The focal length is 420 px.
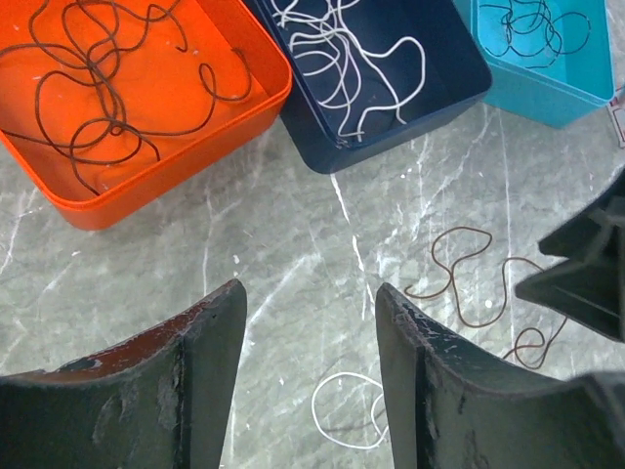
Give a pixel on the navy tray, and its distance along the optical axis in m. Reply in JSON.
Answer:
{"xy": [373, 147], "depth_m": 0.333}

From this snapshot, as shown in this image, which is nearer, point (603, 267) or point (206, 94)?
point (603, 267)

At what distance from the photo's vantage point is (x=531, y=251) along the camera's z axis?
42.4cm

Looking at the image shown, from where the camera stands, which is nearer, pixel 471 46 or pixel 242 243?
pixel 242 243

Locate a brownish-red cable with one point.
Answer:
[452, 277]

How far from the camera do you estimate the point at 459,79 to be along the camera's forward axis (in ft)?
1.341

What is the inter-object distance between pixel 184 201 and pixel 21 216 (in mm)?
104

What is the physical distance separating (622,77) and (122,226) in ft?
2.075

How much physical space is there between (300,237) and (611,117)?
448 millimetres

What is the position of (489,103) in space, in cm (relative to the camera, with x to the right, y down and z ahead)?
(19.2, -14.2, 44.8)

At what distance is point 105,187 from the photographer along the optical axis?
0.302 m

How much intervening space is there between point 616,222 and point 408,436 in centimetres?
19.9

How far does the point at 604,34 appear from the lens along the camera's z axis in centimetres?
45.6

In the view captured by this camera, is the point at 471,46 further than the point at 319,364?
Yes

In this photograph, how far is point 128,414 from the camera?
6.2 centimetres

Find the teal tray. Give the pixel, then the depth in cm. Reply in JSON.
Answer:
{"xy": [549, 103], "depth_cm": 43.6}

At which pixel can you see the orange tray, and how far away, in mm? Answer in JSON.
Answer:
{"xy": [148, 191], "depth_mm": 290}

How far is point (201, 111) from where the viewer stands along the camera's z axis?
338 millimetres

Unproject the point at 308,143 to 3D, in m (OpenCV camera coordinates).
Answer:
(-0.003, -0.073, 0.341)

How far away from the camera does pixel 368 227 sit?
368 millimetres

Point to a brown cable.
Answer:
(116, 105)

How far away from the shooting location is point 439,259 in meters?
0.385
